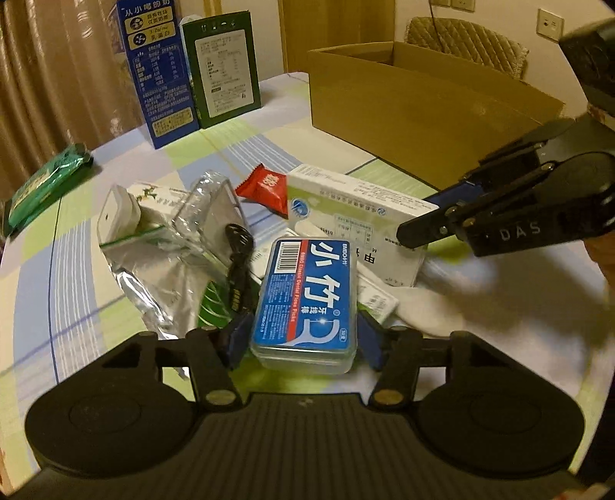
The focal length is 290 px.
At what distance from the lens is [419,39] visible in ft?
2.264

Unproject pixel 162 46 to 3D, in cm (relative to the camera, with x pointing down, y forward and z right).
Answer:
(-30.0, 31.4, -21.5)

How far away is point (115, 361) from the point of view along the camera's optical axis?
0.070m

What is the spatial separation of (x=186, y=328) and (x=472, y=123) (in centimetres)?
29.2

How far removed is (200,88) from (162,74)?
0.072 meters

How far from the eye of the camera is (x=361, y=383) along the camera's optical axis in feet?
0.561

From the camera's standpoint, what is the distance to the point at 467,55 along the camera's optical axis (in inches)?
23.78

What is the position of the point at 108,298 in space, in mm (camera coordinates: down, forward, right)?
(50, 225, -188)

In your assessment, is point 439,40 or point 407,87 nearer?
point 407,87

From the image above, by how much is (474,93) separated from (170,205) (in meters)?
0.315

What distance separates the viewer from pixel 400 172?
13.06 inches

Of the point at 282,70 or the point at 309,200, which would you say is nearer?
the point at 309,200

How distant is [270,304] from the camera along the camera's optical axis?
14.5 centimetres

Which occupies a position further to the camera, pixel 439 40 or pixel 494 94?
pixel 439 40

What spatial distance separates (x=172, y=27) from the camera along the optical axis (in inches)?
11.97

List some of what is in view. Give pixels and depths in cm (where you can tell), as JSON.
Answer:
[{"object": "open cardboard box", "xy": [423, 108], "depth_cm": 25.5}, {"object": "clear floss-pick box", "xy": [308, 300]}, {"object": "red snack packet", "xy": [265, 189], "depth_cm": 28.6}, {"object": "dark green carton", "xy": [223, 65], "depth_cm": 39.5}, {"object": "crumpled silver foil bag", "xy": [154, 277], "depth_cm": 19.9}, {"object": "green packet", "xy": [42, 189]}]

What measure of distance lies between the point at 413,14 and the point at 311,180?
957 mm

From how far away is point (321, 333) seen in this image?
13.1cm
